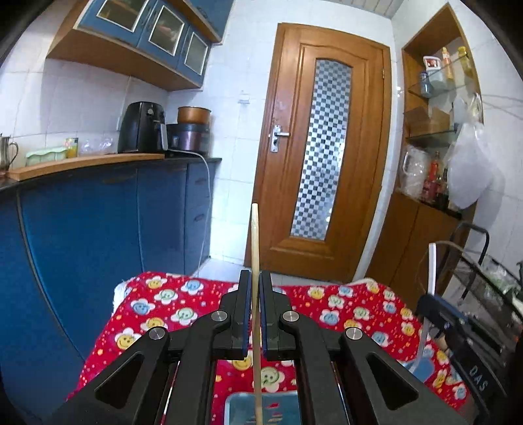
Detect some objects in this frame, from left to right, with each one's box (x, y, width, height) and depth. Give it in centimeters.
1. black air fryer: [118, 101, 49, 52], 79.0 cm
2. wooden door: [137, 161, 50, 113], 81.5 cm
3. brown pot: [177, 107, 34, 18], 107.8 cm
4. wooden door: [253, 24, 138, 257], 120.5 cm
5. wooden door: [366, 191, 54, 95], 91.2 cm
6. wooden door: [390, 203, 69, 107], 70.6 cm
7. white plastic bag: [400, 144, 30, 55], 85.2 cm

